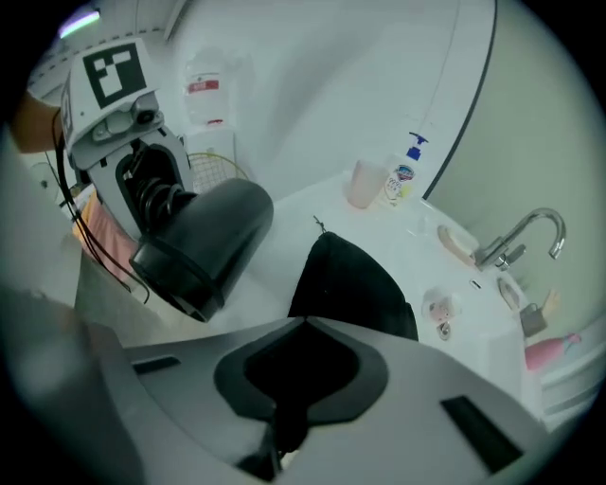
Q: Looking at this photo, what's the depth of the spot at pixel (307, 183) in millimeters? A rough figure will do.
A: 597 mm
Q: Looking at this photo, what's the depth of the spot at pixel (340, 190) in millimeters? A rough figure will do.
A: 357 mm
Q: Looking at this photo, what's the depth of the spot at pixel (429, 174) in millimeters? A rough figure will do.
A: 297 mm
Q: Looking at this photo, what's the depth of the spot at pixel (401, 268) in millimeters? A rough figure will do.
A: 308 mm
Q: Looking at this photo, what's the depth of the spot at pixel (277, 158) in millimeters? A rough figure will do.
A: 625 mm
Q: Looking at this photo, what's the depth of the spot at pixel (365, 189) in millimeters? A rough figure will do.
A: 290 mm
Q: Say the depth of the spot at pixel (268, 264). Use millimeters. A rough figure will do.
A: 195 mm
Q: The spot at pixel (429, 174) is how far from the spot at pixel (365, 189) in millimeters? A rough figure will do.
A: 222 mm
